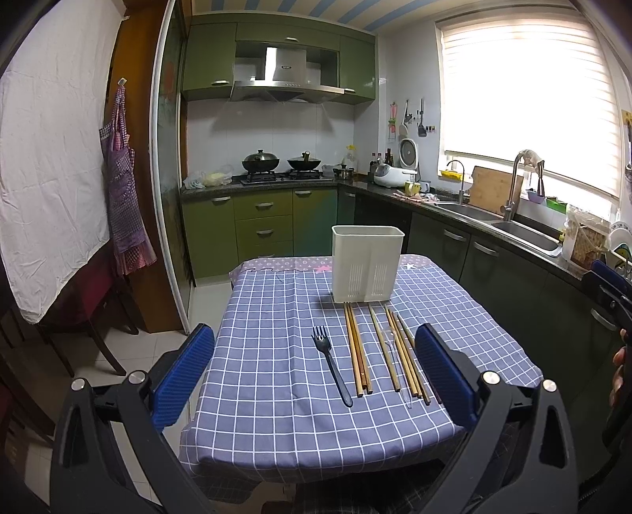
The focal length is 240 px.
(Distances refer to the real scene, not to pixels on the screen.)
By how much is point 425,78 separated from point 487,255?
5.185 feet

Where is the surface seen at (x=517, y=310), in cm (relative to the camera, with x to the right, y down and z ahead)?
(80.5, 20.3, 69.5)

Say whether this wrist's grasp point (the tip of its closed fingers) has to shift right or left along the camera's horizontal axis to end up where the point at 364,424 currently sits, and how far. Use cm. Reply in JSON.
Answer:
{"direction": "right", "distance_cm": 6.7}

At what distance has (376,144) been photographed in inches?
82.12

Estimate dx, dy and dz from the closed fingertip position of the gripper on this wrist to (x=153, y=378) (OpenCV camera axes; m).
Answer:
(-0.057, 0.008, -0.065)

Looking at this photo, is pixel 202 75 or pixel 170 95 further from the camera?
pixel 202 75

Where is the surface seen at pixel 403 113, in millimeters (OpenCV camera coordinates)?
(788, -1288, 1763)

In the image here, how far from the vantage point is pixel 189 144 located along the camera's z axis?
1.849 meters

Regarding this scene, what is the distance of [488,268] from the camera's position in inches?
32.65

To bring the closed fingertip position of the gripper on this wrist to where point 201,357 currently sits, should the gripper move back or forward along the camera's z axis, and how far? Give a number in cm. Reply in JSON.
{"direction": "back", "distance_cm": 3.6}

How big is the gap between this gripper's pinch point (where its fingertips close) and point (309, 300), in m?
0.409

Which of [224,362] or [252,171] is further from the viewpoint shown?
[252,171]

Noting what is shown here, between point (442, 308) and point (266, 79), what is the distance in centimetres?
211.0

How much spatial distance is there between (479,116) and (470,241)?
103.3cm

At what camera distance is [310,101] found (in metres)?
2.059

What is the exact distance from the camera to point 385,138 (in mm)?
2045

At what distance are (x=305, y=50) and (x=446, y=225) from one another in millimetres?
1944

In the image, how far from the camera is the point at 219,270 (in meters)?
1.908

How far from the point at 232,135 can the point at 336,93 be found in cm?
102.6

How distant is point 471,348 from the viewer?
0.369 m

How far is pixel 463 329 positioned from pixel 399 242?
0.760ft

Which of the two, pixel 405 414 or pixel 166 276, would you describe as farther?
pixel 166 276

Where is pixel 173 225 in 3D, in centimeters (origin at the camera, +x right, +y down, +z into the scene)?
(-91.4, -21.6, 138.3)

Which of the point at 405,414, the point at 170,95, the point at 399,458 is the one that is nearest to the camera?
the point at 399,458

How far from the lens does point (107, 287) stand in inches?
39.69

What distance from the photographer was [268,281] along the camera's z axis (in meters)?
0.609

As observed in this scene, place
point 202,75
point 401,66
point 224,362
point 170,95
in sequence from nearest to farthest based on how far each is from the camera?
1. point 224,362
2. point 170,95
3. point 202,75
4. point 401,66
